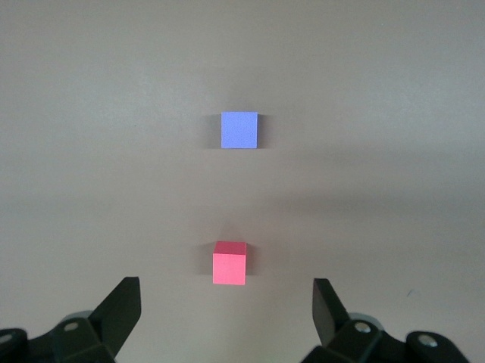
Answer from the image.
### If a scanner read this picture from top to bottom, which of the purple-blue cube located at (238, 125) or the pinkish-red cube located at (229, 253) would get scanned last?
the pinkish-red cube

### Plotting raw top-origin pixel (x, y) centers on a standard y-up chart, which point sits nearer the chart's top, the purple-blue cube located at (238, 125) or the pinkish-red cube located at (229, 253)?
the pinkish-red cube

